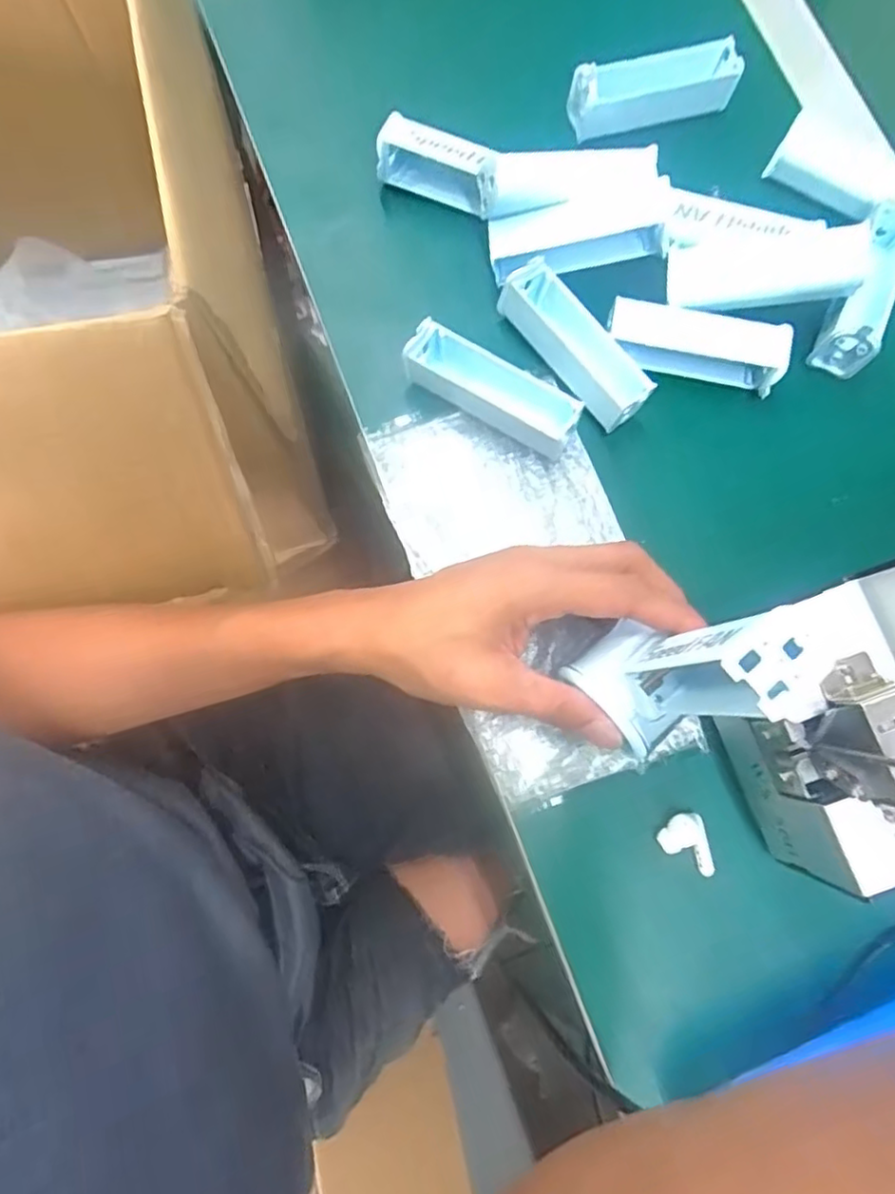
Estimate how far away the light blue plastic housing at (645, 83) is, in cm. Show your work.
Edges: (566, 107), (743, 68)
True size ≈ 11.2 cm
Size in the image = √((743 − 566)² + (107 − 68)²) = 181 px
Focal length ≈ 630 px
Depth = focal length × true size / size in the image = 630 × 11.2 / 181 = 39.0 cm
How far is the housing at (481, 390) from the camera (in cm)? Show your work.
Edges: (405, 344), (571, 434)
True size ≈ 10.6 cm
Size in the image = √((571 − 405)² + (434 − 344)²) = 189 px
Depth = focal length × true size / size in the image = 630 × 10.6 / 189 = 35.3 cm
